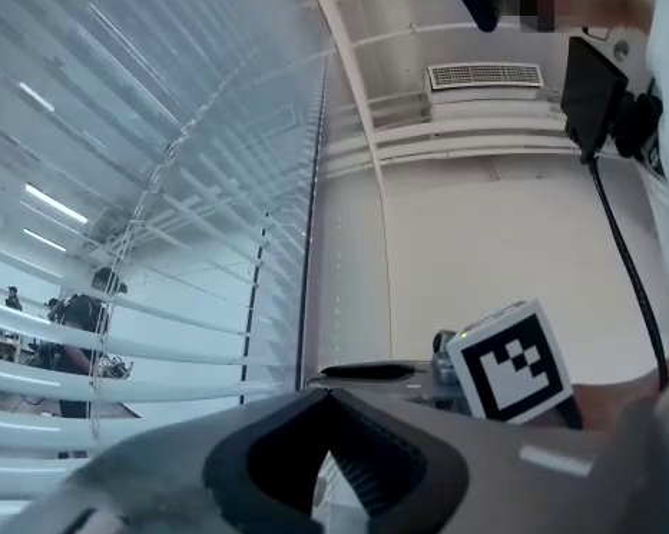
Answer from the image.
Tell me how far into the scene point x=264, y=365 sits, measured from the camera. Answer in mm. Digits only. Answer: 181
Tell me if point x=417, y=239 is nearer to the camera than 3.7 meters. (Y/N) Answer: Y
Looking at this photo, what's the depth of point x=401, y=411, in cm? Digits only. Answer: 6.8
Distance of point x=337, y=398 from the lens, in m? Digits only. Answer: 0.087
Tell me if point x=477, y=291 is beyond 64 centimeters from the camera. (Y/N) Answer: Y
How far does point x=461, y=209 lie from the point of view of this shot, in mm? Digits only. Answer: 1622
